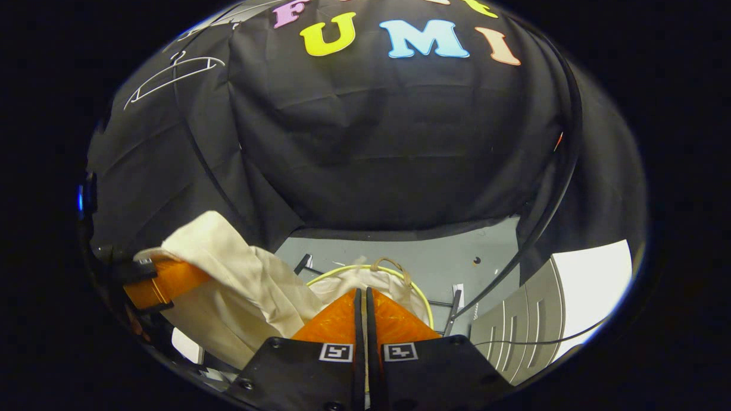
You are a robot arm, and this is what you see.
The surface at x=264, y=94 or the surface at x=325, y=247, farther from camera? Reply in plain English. Of the surface at x=264, y=94 and the surface at x=325, y=247, the more remote from the camera is the surface at x=325, y=247.
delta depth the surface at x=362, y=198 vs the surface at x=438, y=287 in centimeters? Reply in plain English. How much farther the surface at x=362, y=198 is than the surface at x=438, y=287 from the camera: 22.7 cm.
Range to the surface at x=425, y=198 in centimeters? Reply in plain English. Seen from the camera, the surface at x=425, y=198 lies at a depth of 93.4 cm.
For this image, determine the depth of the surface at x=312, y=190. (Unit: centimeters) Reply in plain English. From the lens, the surface at x=312, y=190 is about 100.3 cm away.
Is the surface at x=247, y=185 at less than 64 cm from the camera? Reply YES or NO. NO
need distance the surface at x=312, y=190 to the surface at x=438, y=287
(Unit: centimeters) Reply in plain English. The surface at x=312, y=190 and the surface at x=438, y=287 sit about 86.1 cm from each other.
